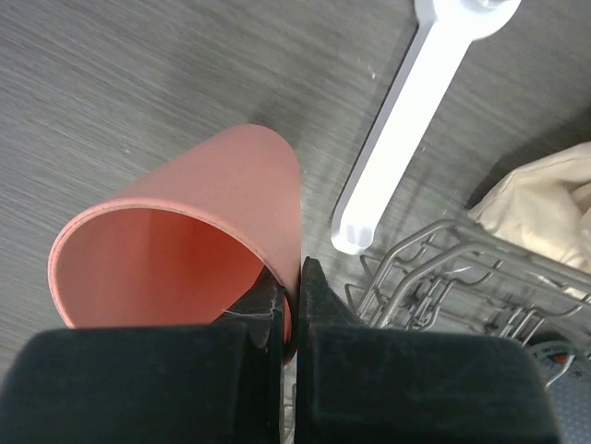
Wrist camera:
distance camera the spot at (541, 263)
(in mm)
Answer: Roughly 282 millimetres from the viewpoint.
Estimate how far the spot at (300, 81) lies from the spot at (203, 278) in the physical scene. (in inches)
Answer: Somewhere around 6.1 inches.
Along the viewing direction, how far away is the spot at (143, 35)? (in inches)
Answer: Close to 9.4 inches.
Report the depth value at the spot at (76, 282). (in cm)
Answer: That's 11.9 centimetres.
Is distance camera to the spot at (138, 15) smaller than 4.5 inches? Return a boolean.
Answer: false
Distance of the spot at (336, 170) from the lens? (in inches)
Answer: Looks like 10.8 inches.
